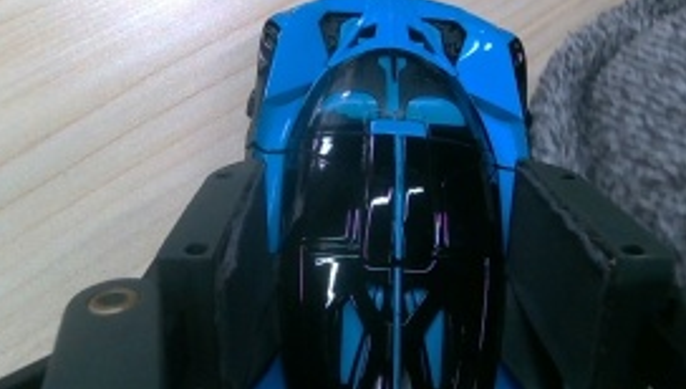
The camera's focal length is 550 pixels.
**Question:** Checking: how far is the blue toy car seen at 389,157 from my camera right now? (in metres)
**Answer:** Depth: 0.09 metres.

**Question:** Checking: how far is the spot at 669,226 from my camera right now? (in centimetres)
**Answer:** It's roughly 10 centimetres from the lens.

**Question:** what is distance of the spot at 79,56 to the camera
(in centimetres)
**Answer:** Approximately 16 centimetres.

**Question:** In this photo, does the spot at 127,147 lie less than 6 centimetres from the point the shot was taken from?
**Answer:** Nope

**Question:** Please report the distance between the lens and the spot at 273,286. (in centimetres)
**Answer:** Somewhere near 9 centimetres.

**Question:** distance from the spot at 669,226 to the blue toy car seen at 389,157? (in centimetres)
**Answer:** roughly 6 centimetres

